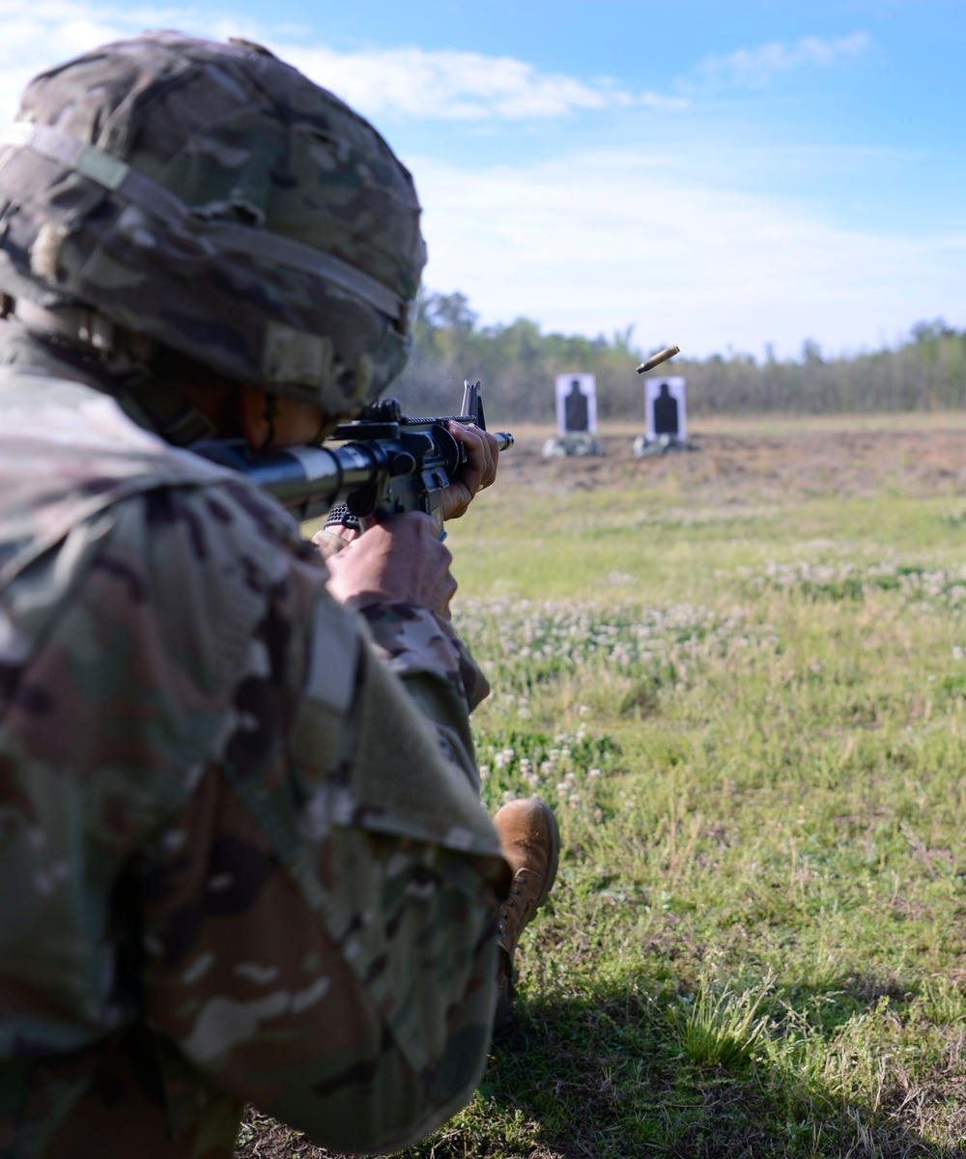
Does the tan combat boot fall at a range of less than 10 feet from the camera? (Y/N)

Y.

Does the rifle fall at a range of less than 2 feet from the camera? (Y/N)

N.

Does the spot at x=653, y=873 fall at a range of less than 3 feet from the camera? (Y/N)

N.

